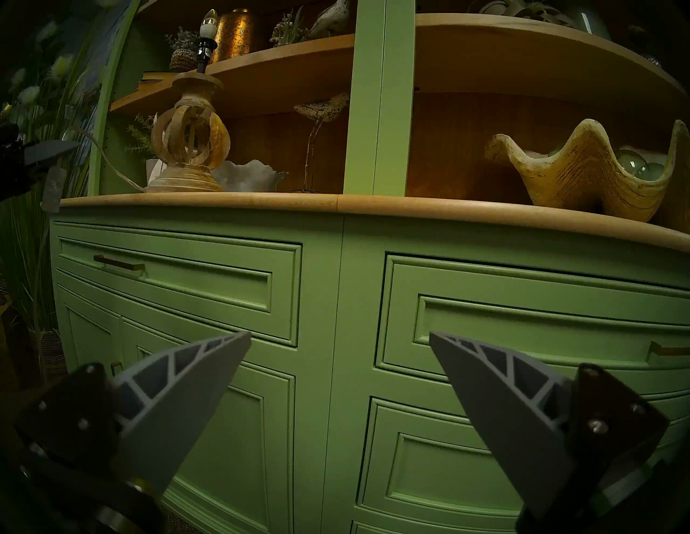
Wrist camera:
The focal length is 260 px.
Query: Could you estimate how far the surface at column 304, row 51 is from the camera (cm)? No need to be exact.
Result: Close to 45 centimetres.
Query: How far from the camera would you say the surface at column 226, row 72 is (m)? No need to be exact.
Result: About 0.52 metres.
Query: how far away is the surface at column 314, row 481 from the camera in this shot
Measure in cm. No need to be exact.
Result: 36 centimetres.
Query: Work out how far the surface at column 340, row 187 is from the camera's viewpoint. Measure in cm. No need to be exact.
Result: Depth: 72 centimetres.
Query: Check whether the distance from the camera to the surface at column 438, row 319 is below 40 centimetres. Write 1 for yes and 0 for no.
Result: 1
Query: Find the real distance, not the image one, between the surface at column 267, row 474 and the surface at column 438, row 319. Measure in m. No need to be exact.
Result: Best guess: 0.38 metres.
